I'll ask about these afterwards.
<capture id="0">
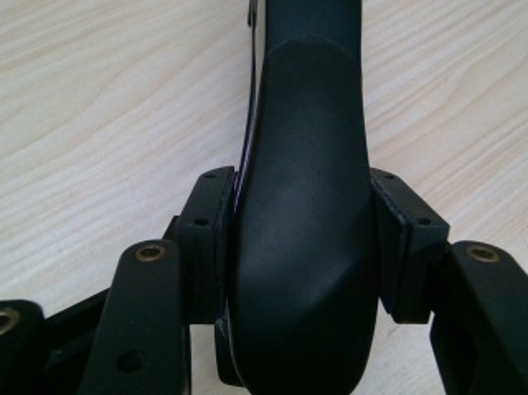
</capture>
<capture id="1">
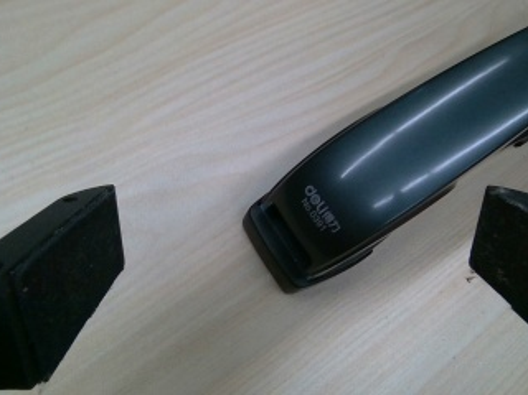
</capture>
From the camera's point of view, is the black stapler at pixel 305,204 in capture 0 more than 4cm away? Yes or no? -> Yes
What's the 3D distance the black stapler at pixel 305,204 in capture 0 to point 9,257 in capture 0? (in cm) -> 15.0cm
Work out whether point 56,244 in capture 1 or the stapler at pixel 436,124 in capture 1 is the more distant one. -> The stapler at pixel 436,124 in capture 1
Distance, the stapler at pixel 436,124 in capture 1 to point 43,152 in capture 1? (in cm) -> 18.1cm
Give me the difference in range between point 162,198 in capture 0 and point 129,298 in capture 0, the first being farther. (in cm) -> 11.5cm
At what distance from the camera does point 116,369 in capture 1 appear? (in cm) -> 15.1cm
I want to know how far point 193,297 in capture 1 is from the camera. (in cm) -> 16.6cm
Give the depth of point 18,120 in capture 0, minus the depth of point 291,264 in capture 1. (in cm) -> 2.6cm
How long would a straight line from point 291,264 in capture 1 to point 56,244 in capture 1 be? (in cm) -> 10.8cm
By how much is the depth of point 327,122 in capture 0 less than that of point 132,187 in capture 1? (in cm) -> 8.1cm
